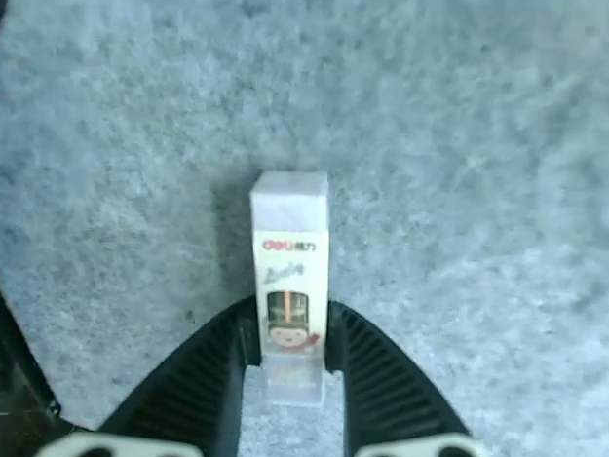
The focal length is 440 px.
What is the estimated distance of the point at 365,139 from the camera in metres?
0.10

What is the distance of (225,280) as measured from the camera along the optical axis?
121 millimetres

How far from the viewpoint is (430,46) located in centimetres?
9.2

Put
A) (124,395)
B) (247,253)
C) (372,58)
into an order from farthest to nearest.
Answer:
(124,395) → (247,253) → (372,58)

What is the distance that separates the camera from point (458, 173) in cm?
10.4

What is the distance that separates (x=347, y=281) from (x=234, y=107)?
0.175 ft

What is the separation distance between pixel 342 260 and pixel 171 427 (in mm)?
56

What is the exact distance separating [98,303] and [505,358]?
11.8cm

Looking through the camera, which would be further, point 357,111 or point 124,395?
point 124,395

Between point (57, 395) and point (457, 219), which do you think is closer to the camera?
point (457, 219)

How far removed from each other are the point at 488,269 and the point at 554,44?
2.16 inches

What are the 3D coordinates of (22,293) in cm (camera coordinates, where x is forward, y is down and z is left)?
(12.7, 1.9, 8.0)

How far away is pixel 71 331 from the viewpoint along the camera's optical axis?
0.433ft

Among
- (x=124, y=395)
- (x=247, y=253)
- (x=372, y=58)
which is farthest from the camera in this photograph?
(x=124, y=395)

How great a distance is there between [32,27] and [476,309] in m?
0.13

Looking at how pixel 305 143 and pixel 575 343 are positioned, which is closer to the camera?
pixel 305 143

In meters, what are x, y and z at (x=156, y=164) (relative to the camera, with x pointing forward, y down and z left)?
(0.107, -0.016, 0.036)

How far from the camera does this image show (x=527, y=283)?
11.6cm

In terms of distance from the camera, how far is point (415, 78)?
0.312 ft

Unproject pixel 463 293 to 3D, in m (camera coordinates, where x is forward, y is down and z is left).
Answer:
(0.118, 0.018, -0.043)

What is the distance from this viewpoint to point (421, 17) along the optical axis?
0.294ft

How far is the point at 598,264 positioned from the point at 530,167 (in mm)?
35

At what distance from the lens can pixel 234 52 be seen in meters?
0.10
